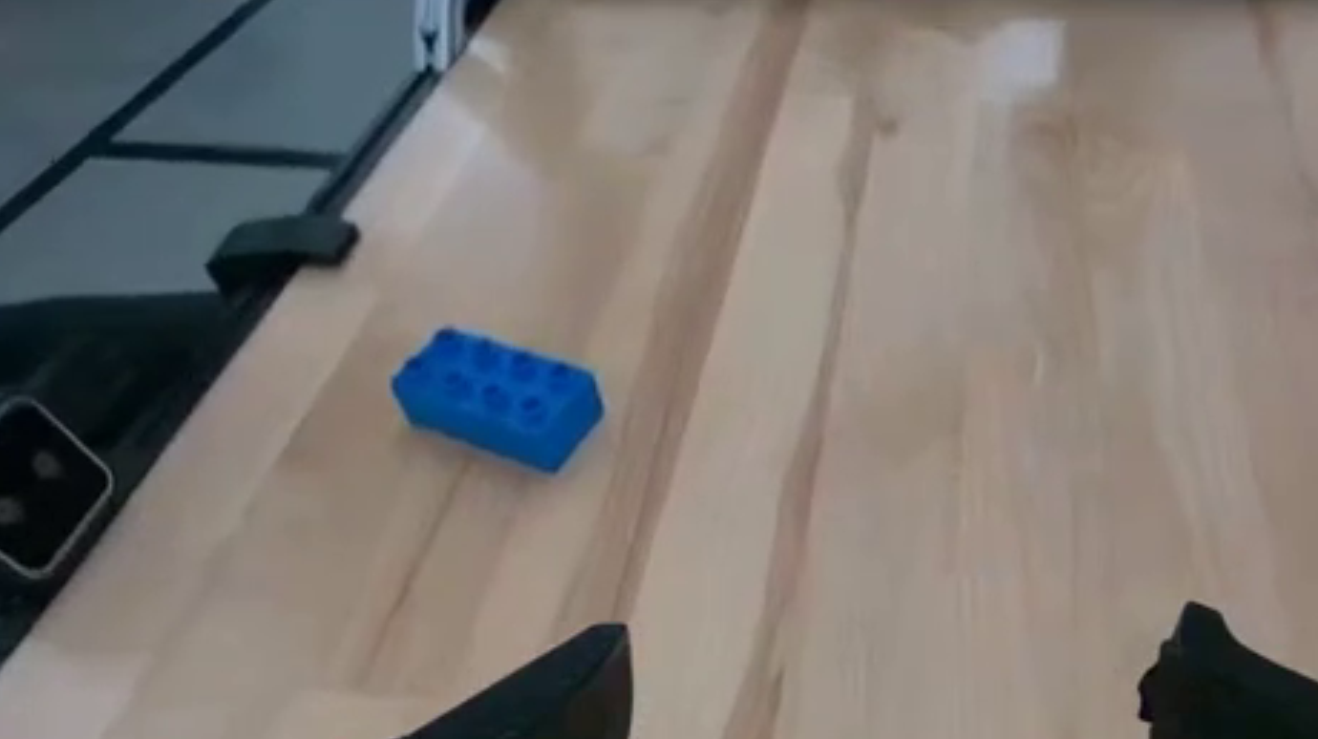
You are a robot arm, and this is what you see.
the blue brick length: 6.6 cm
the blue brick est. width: 3.5 cm
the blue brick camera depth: 29.9 cm
